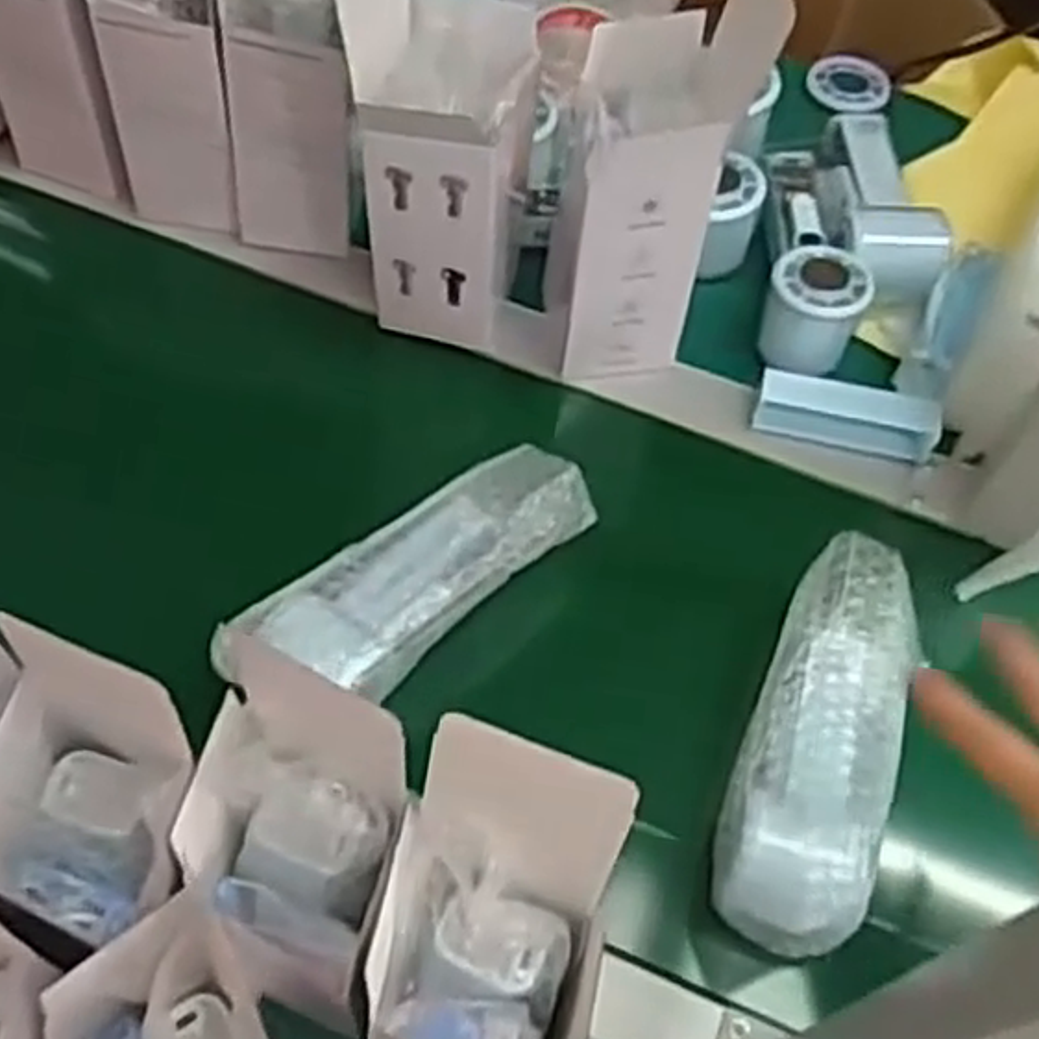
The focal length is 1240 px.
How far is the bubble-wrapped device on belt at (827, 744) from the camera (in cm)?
61.1
